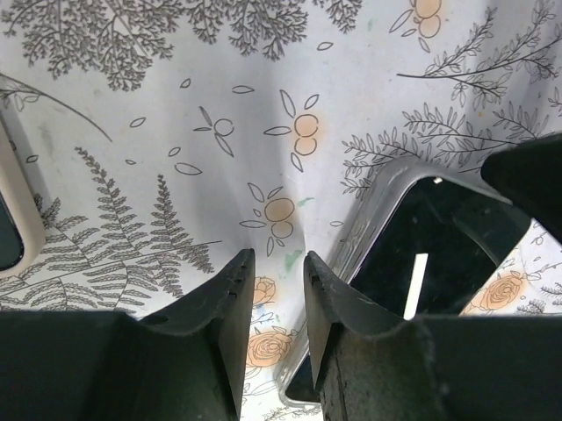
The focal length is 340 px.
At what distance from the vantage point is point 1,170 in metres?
0.103

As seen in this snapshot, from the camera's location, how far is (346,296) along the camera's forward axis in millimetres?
93

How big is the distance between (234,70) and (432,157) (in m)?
0.094

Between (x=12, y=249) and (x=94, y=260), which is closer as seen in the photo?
(x=12, y=249)

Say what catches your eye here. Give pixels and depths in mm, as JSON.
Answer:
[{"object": "printed cloth", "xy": [176, 132], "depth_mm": 122}, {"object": "phone", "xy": [430, 254], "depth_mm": 153}]

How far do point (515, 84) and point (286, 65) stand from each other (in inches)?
4.01

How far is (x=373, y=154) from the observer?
14.5 cm

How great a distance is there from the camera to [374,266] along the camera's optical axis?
0.496 feet

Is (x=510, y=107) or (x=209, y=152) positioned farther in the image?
(x=510, y=107)

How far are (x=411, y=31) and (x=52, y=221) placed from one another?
151 millimetres

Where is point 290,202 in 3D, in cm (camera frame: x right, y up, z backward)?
(0.3, 0.5, -14.6)

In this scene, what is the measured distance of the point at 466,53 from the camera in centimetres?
13.5

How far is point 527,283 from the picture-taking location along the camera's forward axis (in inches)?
8.28

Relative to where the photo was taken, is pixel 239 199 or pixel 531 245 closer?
pixel 239 199

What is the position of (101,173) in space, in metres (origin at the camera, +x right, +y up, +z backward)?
(-0.065, 0.015, -0.122)

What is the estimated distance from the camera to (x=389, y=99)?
0.445 ft

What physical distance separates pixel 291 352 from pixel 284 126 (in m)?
0.124

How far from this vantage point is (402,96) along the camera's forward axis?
13.6 cm
